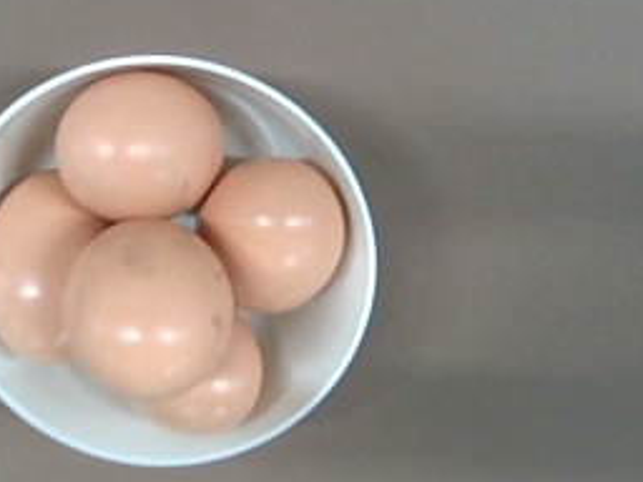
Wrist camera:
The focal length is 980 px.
> how wide the egg at (146,307) is? No need to be exact.
4 cm
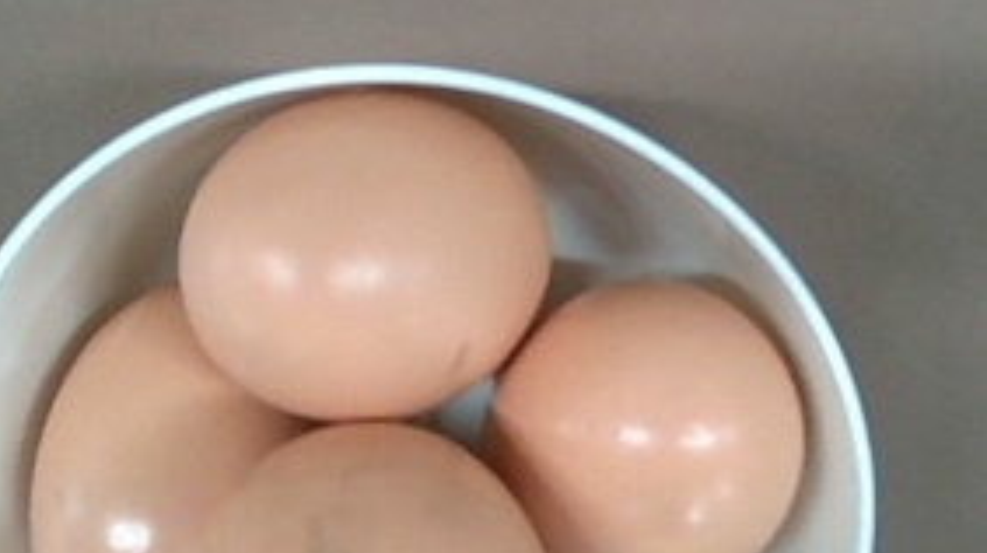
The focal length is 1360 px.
> how wide the topmost smooth orange-brown egg at (365,253) is? No need to be exact.
4 cm
